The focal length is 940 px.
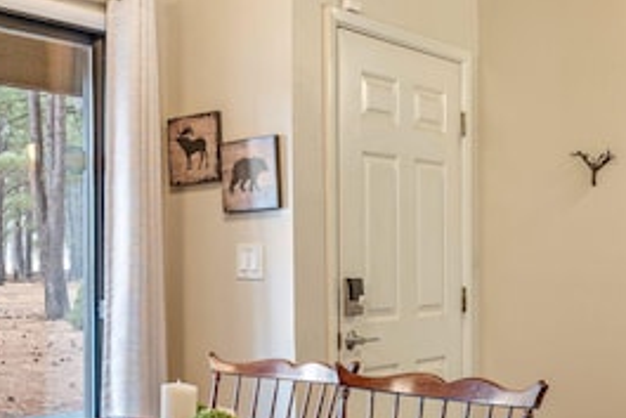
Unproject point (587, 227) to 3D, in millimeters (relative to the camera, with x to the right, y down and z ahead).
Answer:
(1071, 79, 3811)

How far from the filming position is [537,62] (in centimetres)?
396

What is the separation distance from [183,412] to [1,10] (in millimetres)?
1710

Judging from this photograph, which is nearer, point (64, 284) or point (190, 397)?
point (190, 397)

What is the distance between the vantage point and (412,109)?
372cm

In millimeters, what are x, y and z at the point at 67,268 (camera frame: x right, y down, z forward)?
(-867, 208, 3254)

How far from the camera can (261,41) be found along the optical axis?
3.23m

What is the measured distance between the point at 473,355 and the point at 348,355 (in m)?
0.87

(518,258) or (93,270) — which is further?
(518,258)

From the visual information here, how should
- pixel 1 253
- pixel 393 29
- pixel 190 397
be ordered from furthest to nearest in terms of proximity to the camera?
pixel 393 29, pixel 1 253, pixel 190 397

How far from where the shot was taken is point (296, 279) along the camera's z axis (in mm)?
3112

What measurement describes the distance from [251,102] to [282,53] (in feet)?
0.67

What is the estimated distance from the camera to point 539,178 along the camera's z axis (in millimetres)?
3942

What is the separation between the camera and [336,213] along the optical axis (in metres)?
3.28

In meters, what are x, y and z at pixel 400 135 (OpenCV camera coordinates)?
(0.33, -0.28, 3.65)

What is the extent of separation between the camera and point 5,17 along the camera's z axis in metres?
3.05

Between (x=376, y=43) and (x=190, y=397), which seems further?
(x=376, y=43)

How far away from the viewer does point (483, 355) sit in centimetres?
404

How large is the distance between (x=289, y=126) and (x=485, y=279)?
1.36m

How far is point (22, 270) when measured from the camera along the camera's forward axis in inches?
122

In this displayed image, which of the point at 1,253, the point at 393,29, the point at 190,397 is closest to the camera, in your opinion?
the point at 190,397

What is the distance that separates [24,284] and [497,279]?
6.51 ft

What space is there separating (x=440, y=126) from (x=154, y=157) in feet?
4.11
